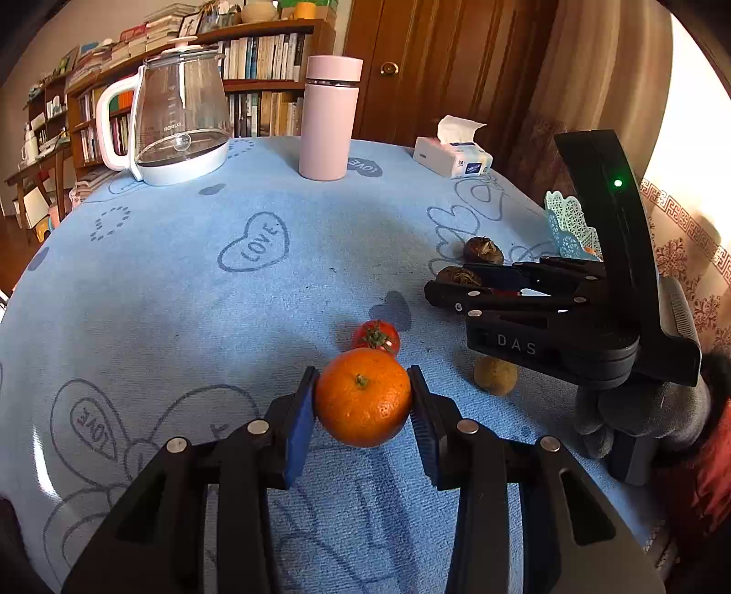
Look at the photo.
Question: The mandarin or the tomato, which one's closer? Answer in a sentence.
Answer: Between the tomato and the mandarin, the one more in the foreground is the mandarin.

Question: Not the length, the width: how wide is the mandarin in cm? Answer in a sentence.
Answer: The breadth of the mandarin is about 3.6 centimetres.

